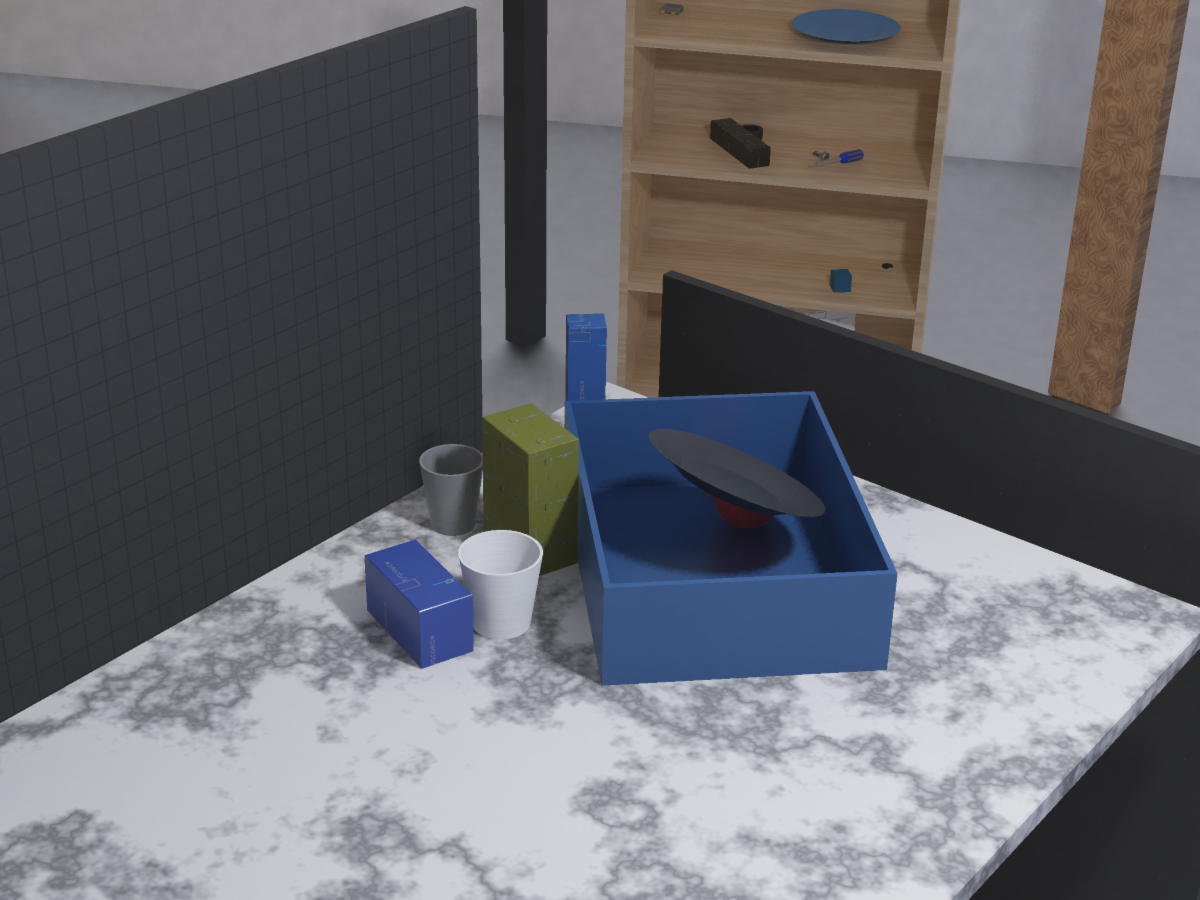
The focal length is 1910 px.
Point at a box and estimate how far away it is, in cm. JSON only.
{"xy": [419, 603], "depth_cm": 196.4}
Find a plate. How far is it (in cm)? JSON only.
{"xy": [735, 475], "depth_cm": 216.9}
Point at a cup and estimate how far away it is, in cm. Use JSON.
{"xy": [452, 487], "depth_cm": 217.3}
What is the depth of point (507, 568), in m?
2.07
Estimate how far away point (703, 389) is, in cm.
263.8
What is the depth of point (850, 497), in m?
2.10
